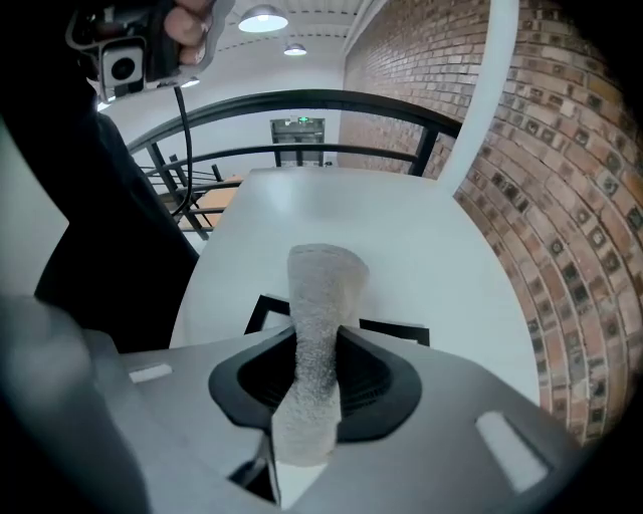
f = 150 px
Query: What's the camera's distance to the spot at (221, 288)? A rough figure will do.
Result: Its depth is about 172 mm.
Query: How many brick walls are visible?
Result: There is one brick wall.
Query: camera to the grey-white cloth at (325, 291) distance pls
A rough figure will do.
Result: The depth is 110 mm.
Query: Find the distance between the spot at (417, 187) and the camera. A rough figure will do.
Result: Its depth is about 353 mm.
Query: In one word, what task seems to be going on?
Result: Wiping
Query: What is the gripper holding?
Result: It is holding a grey-white cloth.
